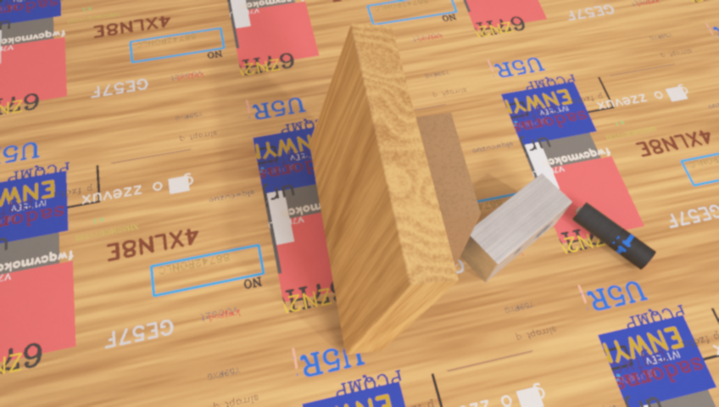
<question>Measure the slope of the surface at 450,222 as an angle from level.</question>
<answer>Approx. 89 degrees.</answer>
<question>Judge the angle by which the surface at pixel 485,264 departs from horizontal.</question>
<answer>Approx. 90 degrees.</answer>
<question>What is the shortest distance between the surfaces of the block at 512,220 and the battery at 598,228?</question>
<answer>Approx. 9 millimeters.</answer>
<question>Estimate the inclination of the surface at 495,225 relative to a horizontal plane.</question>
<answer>Approx. 0 degrees.</answer>
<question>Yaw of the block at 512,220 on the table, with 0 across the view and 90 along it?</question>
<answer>Approx. 39 degrees.</answer>
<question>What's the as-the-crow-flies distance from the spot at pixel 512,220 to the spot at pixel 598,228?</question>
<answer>Approx. 62 millimeters.</answer>
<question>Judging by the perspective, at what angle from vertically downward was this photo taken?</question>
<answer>Approx. 26 degrees.</answer>
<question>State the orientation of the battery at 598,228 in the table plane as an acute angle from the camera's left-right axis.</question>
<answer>Approx. 42 degrees.</answer>
